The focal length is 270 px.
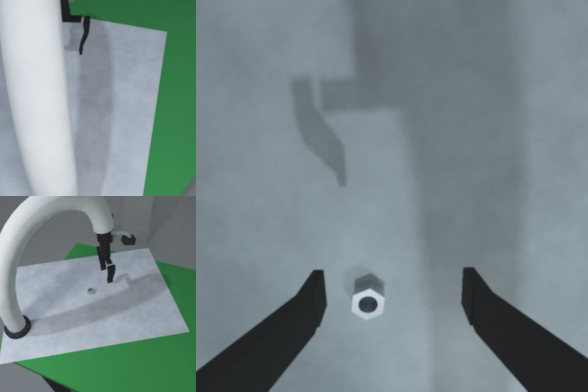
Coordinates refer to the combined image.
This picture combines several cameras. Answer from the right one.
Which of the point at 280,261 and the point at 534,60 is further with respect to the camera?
the point at 280,261

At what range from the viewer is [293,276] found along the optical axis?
22.1cm

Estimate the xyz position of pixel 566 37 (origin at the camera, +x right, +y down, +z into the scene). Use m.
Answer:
(0.123, -0.111, 0.191)

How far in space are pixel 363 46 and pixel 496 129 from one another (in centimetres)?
11.3

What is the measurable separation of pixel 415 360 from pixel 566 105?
253 millimetres

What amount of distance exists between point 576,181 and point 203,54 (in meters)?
0.290

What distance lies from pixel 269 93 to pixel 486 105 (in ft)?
0.511

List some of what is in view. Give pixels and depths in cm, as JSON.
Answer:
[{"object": "nut", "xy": [371, 306], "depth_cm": 22.7}]

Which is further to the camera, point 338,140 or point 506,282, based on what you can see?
point 506,282

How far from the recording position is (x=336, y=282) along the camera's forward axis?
0.738 ft

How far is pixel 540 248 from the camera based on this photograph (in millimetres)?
232

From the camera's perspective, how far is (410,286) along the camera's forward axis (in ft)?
0.760

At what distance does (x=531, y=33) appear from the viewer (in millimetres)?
189

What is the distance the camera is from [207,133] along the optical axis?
187 millimetres

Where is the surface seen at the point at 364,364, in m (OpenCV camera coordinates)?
(-0.026, 0.158, 0.249)

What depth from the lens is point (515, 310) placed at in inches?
3.91

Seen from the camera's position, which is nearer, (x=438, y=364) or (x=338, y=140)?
(x=338, y=140)

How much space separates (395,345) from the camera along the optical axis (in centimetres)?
24.6
